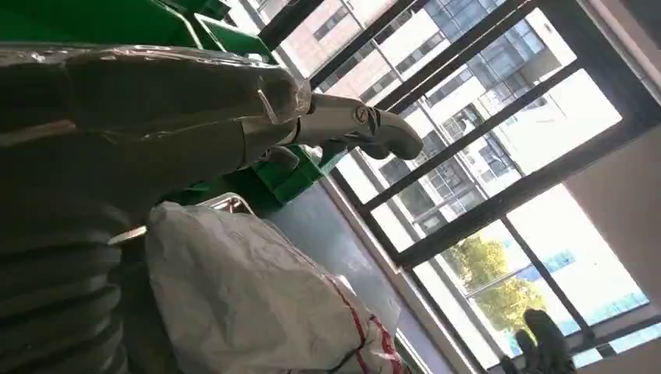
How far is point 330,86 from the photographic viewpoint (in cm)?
298.5

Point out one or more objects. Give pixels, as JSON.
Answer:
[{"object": "parcel", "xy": [250, 296]}]
